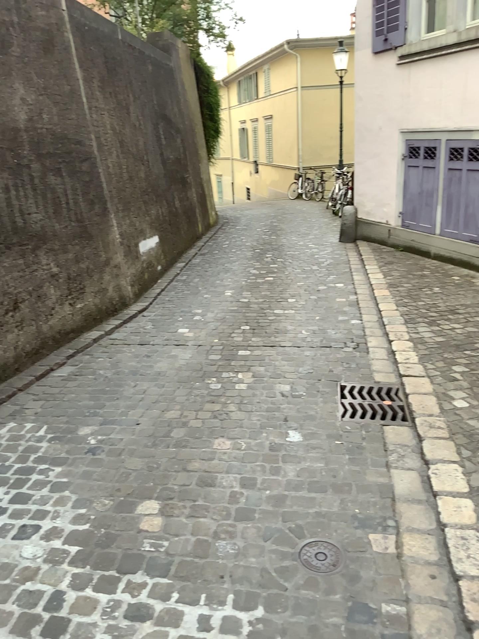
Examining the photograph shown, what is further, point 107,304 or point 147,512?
point 107,304

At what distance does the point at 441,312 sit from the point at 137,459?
10.3 ft

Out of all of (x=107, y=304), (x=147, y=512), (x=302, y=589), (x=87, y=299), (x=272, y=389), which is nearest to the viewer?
(x=302, y=589)

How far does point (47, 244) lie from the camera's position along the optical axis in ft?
13.3

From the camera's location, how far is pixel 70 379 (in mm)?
3607

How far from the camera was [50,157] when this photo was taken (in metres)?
4.14

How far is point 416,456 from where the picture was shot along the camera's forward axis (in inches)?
100

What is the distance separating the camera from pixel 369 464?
2514 mm

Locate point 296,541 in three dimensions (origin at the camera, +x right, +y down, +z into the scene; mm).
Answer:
(217, 860, 2037)

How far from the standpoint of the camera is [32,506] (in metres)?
2.29

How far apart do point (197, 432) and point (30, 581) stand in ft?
3.77

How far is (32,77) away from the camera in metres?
4.00

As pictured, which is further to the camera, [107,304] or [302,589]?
[107,304]

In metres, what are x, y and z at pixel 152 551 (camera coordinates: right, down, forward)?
(-0.33, 0.88, 2.00)

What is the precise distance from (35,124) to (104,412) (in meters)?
2.31

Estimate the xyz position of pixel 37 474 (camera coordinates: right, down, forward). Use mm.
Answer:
(-963, 742, 2516)

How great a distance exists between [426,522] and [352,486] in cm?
35

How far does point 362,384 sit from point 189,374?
3.75ft

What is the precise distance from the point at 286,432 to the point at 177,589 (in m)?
1.16

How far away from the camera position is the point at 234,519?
7.13 feet

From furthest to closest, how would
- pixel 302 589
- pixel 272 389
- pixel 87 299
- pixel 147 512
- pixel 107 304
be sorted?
pixel 107 304, pixel 87 299, pixel 272 389, pixel 147 512, pixel 302 589

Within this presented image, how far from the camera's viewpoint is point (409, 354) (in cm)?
373
